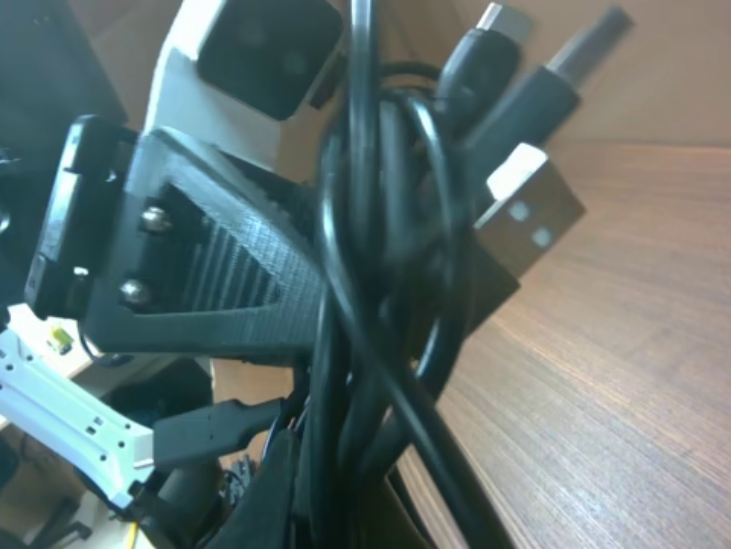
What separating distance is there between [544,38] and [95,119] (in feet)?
2.721

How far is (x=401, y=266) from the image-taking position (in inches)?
3.27

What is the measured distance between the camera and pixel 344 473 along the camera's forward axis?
0.270ft

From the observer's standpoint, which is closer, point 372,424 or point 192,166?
point 372,424

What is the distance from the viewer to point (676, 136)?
733 mm

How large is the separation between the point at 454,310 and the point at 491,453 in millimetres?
446

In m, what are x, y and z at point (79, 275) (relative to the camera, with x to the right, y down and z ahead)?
(-0.086, 0.000, 0.142)

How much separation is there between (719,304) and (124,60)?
3.084 ft

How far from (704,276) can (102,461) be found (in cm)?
60.6

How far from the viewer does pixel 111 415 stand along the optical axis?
1.443 feet

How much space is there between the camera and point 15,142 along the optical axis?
191mm

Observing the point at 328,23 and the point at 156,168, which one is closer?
the point at 156,168

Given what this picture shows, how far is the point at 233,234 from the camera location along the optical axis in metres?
0.116

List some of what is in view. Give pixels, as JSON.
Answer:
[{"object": "USB plugs", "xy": [535, 214]}]

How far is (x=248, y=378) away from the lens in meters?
0.852

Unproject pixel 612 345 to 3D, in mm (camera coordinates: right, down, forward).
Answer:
(246, 71, 514)

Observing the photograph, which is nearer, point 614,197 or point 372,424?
point 372,424

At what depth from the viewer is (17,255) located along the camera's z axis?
0.221 metres
